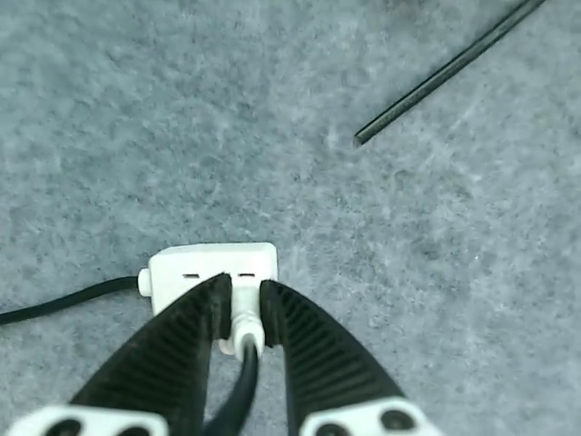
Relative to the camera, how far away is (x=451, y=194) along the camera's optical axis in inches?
7.11

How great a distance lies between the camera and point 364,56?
0.594ft

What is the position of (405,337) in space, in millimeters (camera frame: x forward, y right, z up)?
(187, 55, -56)

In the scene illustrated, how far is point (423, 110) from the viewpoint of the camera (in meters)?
0.18

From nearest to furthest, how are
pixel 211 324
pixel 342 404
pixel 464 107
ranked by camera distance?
pixel 342 404 → pixel 211 324 → pixel 464 107

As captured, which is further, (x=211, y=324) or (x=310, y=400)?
(x=211, y=324)

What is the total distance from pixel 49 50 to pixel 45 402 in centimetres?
18.0

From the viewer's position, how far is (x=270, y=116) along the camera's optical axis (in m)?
0.19

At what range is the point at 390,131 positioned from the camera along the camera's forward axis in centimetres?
18.2

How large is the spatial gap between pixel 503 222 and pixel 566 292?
0.130ft

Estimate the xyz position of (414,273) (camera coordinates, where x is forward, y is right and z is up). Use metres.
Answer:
(0.185, 0.059, -0.027)

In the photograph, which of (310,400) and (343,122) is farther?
(343,122)

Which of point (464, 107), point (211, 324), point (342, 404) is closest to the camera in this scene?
point (342, 404)

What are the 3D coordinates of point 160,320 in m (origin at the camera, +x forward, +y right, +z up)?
(0.103, -0.031, -0.026)

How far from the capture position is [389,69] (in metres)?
0.18

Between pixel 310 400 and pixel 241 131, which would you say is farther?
pixel 241 131

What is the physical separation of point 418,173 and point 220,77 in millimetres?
100

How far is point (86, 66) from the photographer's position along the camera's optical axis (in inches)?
7.83

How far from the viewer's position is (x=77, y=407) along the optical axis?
0.245 feet

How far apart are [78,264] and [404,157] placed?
0.544 ft

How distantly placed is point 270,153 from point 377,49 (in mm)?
65

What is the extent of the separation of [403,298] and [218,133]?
11.4 cm

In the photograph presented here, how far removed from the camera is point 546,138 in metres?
0.17
